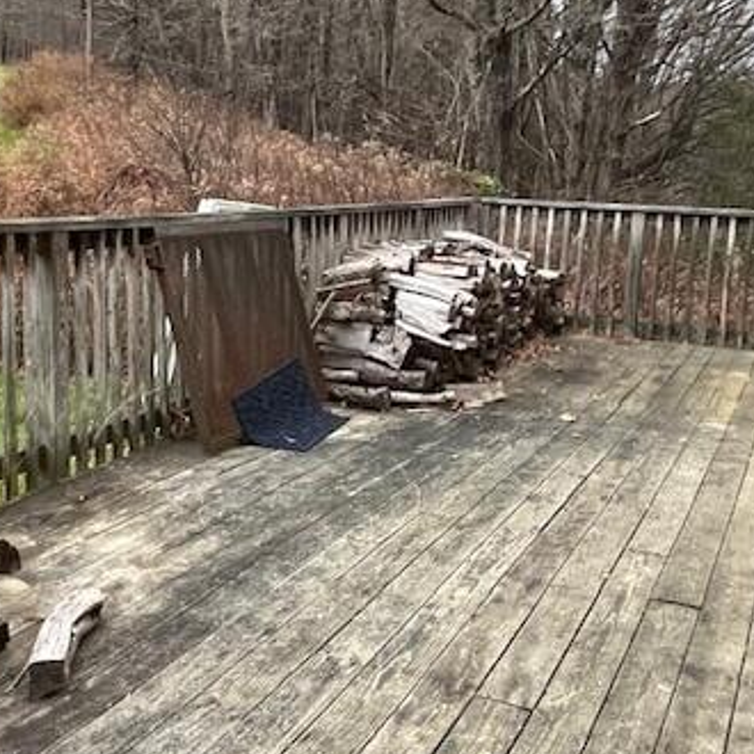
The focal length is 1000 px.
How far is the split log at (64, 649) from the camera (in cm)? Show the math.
Opposite edges: (89, 587), (31, 698)
Real span ≈ 29.9 cm
Span in pixels = √((89 - 31)² + (698 - 587)²) = 125 px
Depth = focal length · real span / span in pixels = 1000 · 29.9 / 125 = 239.2 cm
